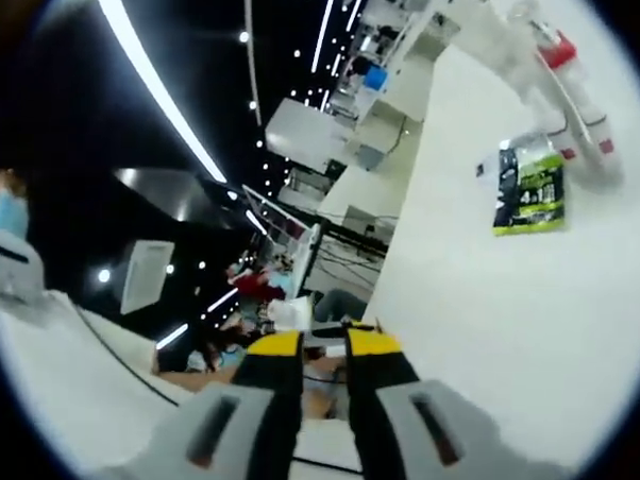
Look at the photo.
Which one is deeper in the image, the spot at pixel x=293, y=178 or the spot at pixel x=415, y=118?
The spot at pixel x=293, y=178
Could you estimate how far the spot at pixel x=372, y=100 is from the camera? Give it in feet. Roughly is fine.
9 feet
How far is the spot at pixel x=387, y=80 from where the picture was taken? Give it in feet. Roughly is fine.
7 feet
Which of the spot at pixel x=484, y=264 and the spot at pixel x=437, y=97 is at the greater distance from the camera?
The spot at pixel x=437, y=97
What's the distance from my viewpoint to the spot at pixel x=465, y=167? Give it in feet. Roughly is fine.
1 foot
